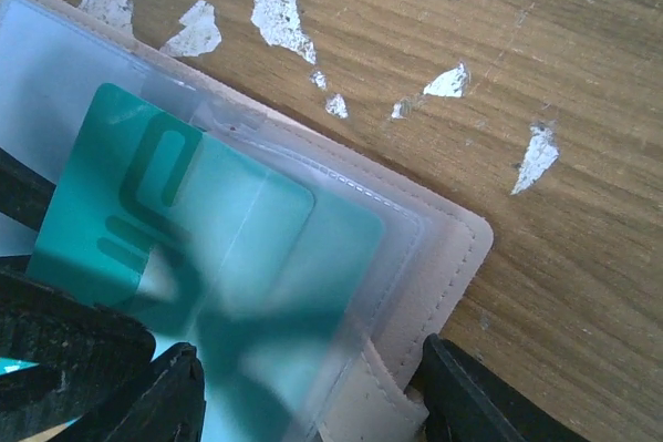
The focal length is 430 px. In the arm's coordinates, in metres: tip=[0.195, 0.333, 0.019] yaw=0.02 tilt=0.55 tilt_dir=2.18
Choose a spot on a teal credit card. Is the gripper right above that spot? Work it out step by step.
Teal credit card: at (238, 260)
Going straight down, the gripper lands at: (312, 366)
Error right in the image ≈ -0.015 m
Error up in the image ≈ 0.024 m
Image right, in the arm's axes = (cos(yaw), sin(yaw)) = (cos(0.02), sin(0.02)) = (1.000, 0.020)
Image up, in the arm's axes = (-sin(yaw), cos(yaw)) = (-0.020, 1.000)
Move = error right × image right + error up × image up = -0.015 × (1.000, 0.020) + 0.024 × (-0.020, 1.000) = (-0.015, 0.024) m
Goal = tip + move = (0.195, 0.333) + (-0.015, 0.024) = (0.180, 0.357) m
Distance to move = √((-0.015)² + 0.024²) = 0.028 m
Lined up (within 0.02 m)? 0.028 ≥ 0.02, so no
